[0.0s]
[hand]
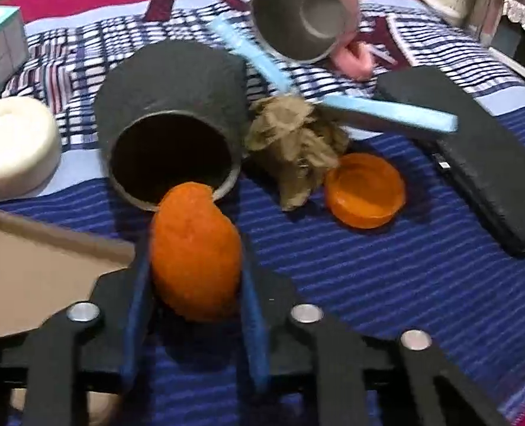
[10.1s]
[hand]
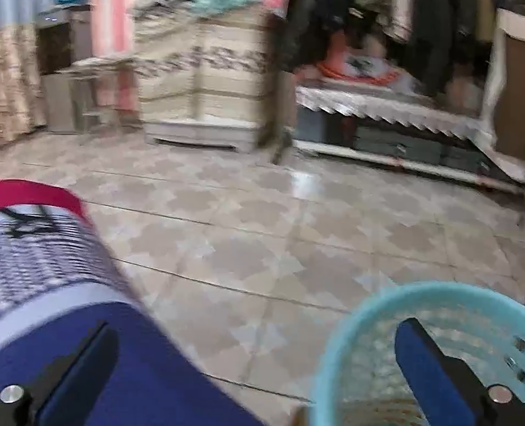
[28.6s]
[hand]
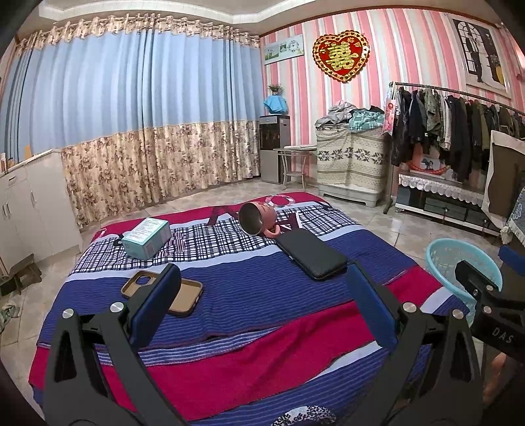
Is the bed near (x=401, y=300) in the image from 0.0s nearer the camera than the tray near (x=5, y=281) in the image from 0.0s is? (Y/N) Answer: N.
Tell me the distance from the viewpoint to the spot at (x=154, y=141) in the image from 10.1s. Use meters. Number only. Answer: 2.024
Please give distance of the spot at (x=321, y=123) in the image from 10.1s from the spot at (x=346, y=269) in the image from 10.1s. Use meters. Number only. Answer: 0.999
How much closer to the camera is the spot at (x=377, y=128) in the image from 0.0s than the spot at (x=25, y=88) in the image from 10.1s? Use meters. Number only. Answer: 1.931
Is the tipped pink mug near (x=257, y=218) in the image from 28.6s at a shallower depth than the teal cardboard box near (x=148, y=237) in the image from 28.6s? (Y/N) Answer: N.
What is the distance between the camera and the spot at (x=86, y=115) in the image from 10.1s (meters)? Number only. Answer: 2.250
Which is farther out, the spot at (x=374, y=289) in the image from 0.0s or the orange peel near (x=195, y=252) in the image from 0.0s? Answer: spot at (x=374, y=289) in the image from 0.0s
